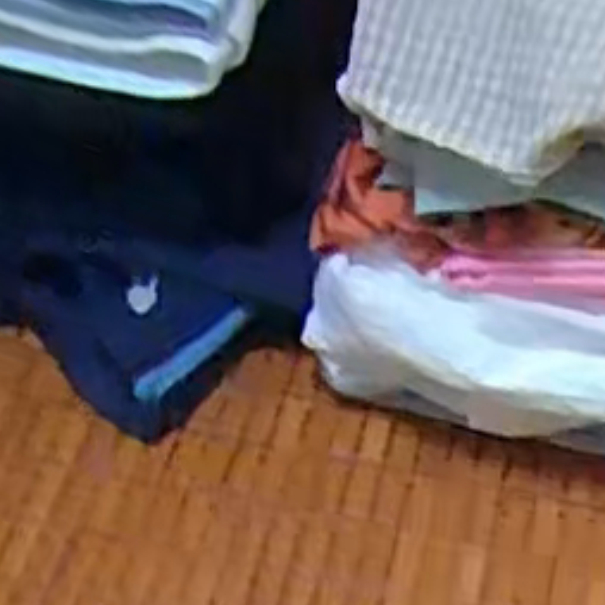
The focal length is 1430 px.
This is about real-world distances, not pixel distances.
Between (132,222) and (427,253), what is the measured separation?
147 mm

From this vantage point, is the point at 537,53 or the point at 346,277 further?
the point at 346,277

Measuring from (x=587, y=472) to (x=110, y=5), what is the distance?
0.952 feet

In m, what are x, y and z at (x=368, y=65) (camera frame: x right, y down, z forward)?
(0.026, -0.093, 0.563)

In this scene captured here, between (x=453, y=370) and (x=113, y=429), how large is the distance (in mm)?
167

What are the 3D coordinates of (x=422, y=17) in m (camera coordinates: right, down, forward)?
(0.046, -0.109, 0.550)

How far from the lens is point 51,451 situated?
65.9cm

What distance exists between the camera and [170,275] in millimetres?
675

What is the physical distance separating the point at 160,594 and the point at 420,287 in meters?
0.17

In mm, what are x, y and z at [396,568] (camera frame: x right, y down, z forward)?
(40, 114, 610)

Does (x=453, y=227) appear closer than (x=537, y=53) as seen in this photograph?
No

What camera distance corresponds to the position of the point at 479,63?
53.8 centimetres

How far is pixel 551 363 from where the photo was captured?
59.0 cm

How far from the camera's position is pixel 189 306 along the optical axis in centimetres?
67.4

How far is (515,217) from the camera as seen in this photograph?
0.57m

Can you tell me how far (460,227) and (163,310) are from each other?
161 millimetres

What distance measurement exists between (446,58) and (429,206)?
0.06m

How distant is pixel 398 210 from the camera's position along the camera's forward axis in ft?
1.94

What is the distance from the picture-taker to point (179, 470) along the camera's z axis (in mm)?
647

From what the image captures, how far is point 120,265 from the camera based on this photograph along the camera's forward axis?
67.3 cm
